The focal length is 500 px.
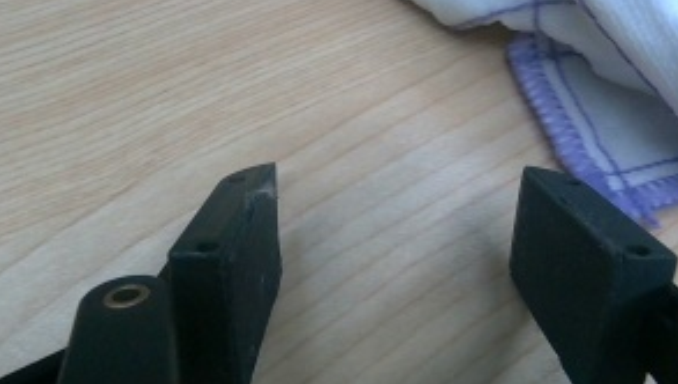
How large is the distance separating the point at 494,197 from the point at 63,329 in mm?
96

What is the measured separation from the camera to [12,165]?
0.122 meters

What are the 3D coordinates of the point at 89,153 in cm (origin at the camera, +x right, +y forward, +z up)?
(-6.0, 12.3, 0.9)

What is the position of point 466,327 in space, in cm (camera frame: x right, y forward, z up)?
(2.6, 10.1, -2.7)

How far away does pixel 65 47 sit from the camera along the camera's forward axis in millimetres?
140

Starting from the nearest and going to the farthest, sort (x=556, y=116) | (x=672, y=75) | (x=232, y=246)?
(x=232, y=246) < (x=672, y=75) < (x=556, y=116)

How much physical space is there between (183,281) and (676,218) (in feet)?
0.350

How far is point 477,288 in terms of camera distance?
10.5 centimetres

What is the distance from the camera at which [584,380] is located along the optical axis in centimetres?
7.3

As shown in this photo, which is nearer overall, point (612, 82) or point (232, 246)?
point (232, 246)

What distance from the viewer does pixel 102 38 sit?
0.465 feet

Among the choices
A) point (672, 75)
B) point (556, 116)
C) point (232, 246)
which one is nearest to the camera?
point (232, 246)

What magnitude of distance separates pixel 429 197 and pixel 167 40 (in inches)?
3.35

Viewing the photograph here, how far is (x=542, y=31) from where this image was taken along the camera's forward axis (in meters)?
0.129

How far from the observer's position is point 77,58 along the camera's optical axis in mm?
138

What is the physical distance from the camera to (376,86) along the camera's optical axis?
0.131m

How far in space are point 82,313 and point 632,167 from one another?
0.116 meters

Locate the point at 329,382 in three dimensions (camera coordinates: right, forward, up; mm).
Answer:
(-2, 96, -37)

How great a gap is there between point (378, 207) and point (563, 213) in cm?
4.5

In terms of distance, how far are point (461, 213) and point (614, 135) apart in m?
0.045

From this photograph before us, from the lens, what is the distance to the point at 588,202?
7.9 cm

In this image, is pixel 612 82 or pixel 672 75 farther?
pixel 612 82
